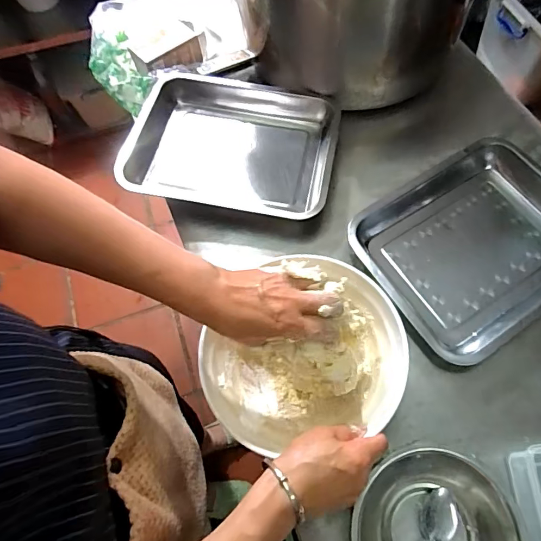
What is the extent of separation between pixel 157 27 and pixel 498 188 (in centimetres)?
59.7

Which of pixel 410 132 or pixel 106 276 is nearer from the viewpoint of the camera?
pixel 106 276

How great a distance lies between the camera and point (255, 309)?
38.3 centimetres

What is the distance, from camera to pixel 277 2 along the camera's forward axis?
68.7cm

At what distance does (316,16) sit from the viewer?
2.165 ft

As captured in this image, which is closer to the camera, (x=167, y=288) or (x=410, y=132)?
(x=167, y=288)

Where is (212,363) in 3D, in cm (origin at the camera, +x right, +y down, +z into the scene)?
(-6.0, 9.7, 45.6)

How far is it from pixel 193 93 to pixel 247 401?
1.627 ft

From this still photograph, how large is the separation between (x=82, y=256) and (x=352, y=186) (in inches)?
15.28

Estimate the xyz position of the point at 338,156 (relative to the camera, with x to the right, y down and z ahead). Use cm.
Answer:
(10.7, -17.8, 65.9)

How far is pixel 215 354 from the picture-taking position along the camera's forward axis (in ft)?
1.519

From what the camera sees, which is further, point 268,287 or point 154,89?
point 154,89

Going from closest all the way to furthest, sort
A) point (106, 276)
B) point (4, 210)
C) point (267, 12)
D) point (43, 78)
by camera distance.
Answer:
point (4, 210)
point (106, 276)
point (267, 12)
point (43, 78)

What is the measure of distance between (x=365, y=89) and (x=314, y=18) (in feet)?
0.448

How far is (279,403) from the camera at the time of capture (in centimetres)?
48.9

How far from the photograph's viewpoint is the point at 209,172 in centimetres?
65.8

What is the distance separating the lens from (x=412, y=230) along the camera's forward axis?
59.8 centimetres

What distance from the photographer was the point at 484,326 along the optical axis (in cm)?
53.2

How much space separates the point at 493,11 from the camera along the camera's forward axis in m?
1.517

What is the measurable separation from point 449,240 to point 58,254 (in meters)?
0.487

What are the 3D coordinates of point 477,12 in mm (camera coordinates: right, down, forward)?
(896, -1117, 1778)

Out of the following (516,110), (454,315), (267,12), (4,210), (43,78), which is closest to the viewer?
(4,210)

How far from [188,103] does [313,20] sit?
0.773ft
